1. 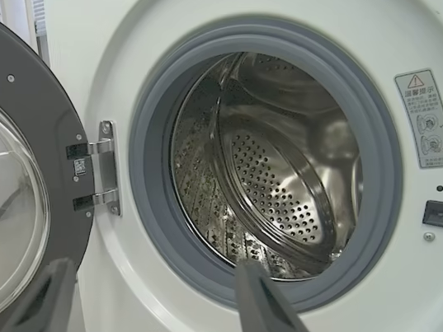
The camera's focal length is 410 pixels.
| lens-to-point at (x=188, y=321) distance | 57 centimetres |
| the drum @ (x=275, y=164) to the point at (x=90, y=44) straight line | 46 centimetres |
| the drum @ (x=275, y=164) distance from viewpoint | 88 centimetres |
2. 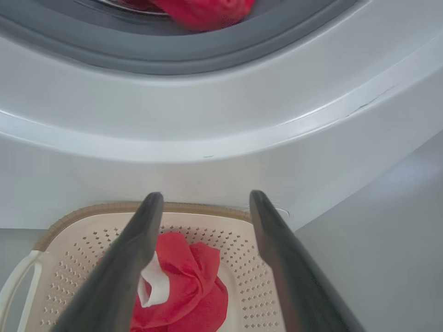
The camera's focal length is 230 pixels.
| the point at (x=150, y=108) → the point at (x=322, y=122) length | 16 centimetres |
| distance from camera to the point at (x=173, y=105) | 21 centimetres |
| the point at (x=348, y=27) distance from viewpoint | 17 centimetres |
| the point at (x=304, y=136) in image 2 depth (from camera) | 23 centimetres |
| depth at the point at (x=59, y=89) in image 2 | 18 centimetres |
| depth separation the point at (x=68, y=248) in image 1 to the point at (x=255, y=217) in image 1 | 37 centimetres |
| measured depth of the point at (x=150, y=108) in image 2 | 20 centimetres |
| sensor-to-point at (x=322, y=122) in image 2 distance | 22 centimetres |
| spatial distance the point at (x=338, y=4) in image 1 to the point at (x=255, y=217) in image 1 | 56 centimetres |
